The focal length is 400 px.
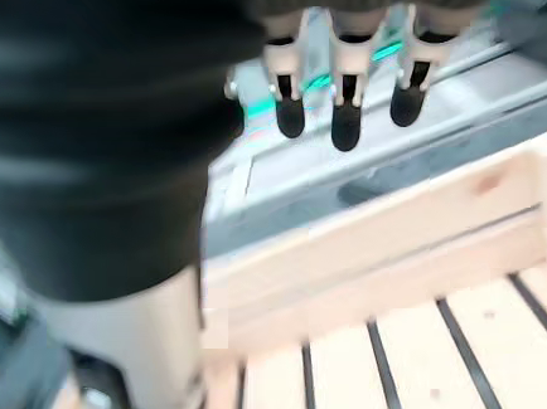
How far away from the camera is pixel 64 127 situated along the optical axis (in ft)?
0.17

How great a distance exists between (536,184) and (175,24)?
294 millimetres

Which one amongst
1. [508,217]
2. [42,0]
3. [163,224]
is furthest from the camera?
[508,217]

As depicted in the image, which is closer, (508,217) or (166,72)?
(166,72)

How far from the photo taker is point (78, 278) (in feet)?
0.22

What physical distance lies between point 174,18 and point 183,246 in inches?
1.45

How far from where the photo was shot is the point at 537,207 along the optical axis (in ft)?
0.90

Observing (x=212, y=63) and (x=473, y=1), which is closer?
(x=212, y=63)

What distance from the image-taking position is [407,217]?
285mm

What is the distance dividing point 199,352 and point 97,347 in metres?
0.02

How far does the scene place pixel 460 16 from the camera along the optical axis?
0.321 feet

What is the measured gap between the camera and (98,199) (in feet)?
0.19

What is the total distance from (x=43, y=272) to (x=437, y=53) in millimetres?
133

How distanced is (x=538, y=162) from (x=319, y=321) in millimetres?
201

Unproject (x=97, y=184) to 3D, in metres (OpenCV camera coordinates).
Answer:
(-0.024, -0.003, 0.055)

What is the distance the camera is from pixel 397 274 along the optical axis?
1.004ft

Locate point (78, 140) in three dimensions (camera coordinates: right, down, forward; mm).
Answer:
(-25, -8, 53)

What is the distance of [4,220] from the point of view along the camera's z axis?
0.197 ft

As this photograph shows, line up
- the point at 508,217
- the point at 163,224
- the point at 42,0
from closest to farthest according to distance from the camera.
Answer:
the point at 42,0 < the point at 163,224 < the point at 508,217

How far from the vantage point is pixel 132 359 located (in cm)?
7.5

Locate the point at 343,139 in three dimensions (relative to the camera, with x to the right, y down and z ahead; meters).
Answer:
(0.033, -0.031, 0.187)

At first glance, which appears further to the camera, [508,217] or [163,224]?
[508,217]
